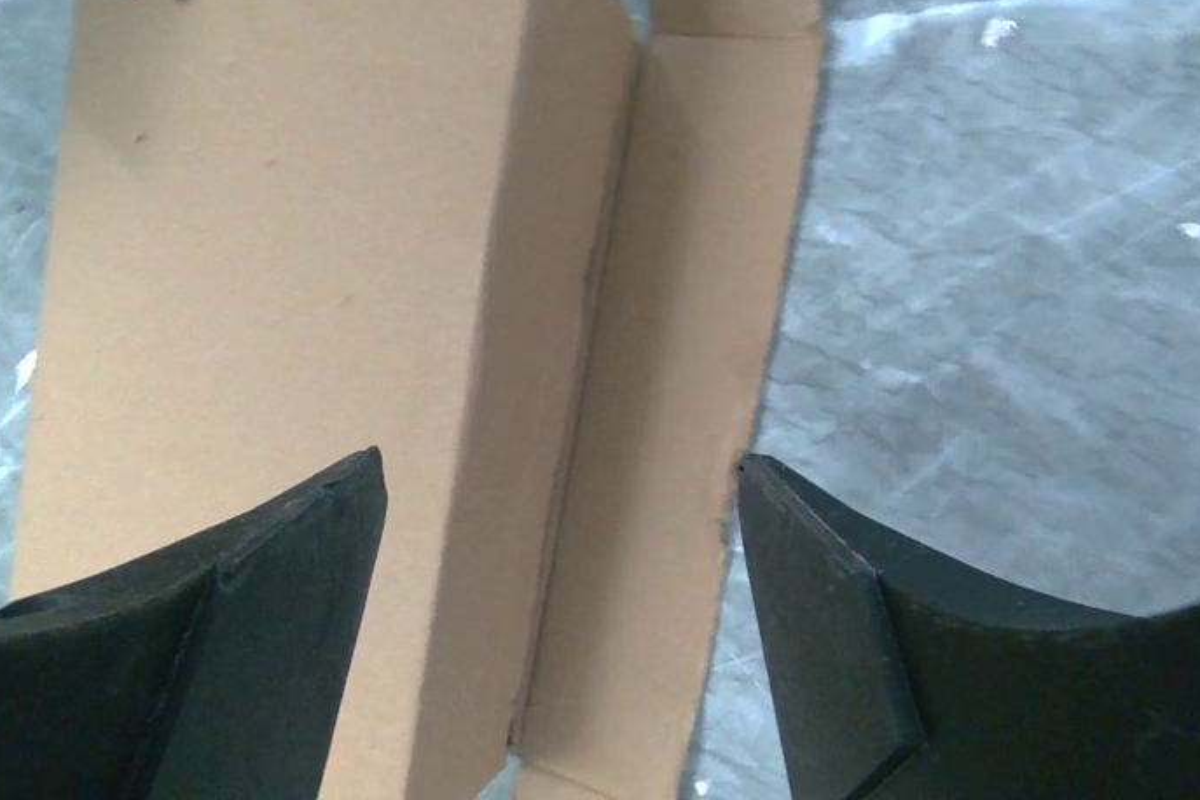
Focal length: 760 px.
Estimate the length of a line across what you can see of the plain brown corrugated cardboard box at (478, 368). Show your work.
Physical size ~ 24.0 cm
Edges: (43, 318), (753, 400)
Apparent size = sqrt((753 - 43)**2 + (400 - 318)**2) = 715 px
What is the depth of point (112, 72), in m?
0.24
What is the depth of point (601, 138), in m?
0.24
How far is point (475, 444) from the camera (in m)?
0.21
